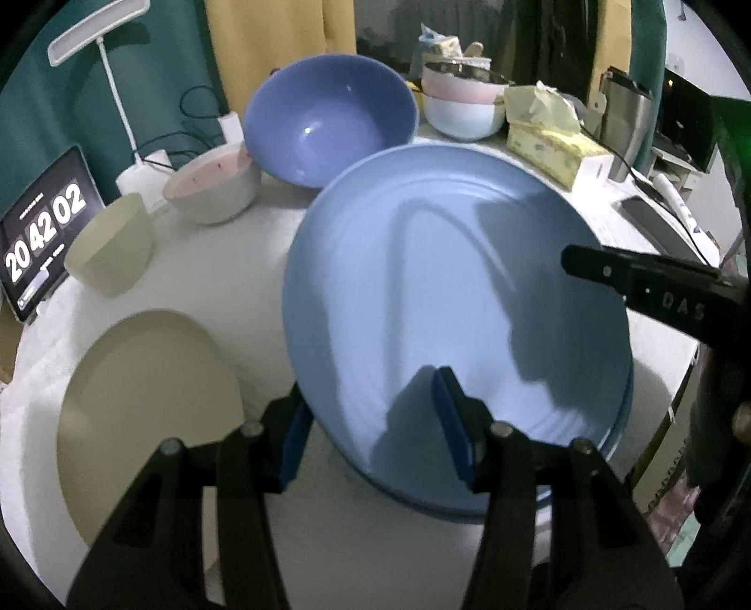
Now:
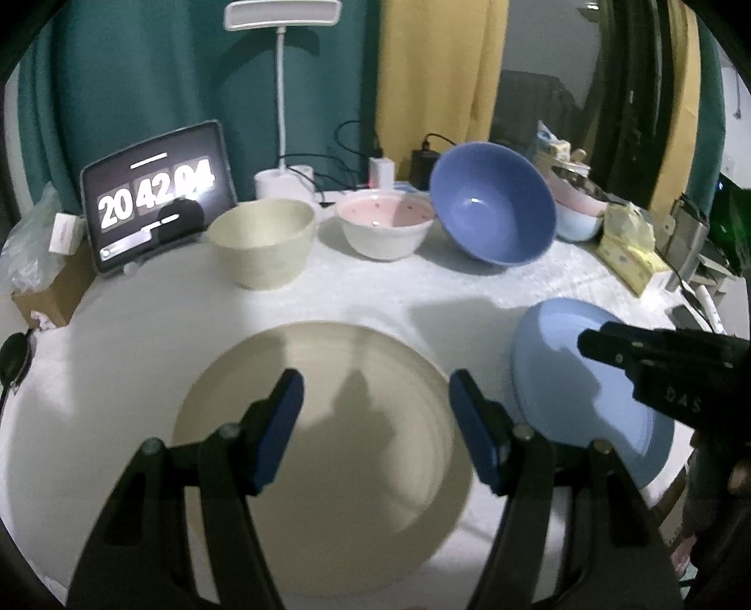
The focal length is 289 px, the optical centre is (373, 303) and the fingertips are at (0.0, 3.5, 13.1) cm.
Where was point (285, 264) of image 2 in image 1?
[121, 264]
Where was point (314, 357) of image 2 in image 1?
[136, 352]
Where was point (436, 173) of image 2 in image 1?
[250, 111]
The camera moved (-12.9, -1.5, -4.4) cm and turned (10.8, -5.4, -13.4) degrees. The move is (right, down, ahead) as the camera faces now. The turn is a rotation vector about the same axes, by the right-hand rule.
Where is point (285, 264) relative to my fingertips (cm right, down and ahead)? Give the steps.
Same point in image 1: (121, 264)
Lens distortion: too large to triangulate
Depth ≈ 27.2 cm
Right of the camera ≈ -8.6 cm
Down from the camera ≈ -3.8 cm
Offset = (right, down, depth) − fingertips = (-8.6, -3.8, 27.2) − (0.0, 3.5, 13.1) = (-8.6, -7.3, 14.1) cm
Between the fingers? no
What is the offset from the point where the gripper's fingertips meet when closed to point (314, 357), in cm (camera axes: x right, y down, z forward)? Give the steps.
Same point in image 1: (136, 352)
Lens distortion: too large to triangulate
Depth ≈ 23.3 cm
Right of the camera ≈ -4.9 cm
Down from the camera ≈ 4.5 cm
Offset = (right, down, depth) − fingertips = (-4.9, 4.5, 23.3) − (0.0, 3.5, 13.1) = (-4.9, 1.0, 10.2) cm
Between the fingers? no
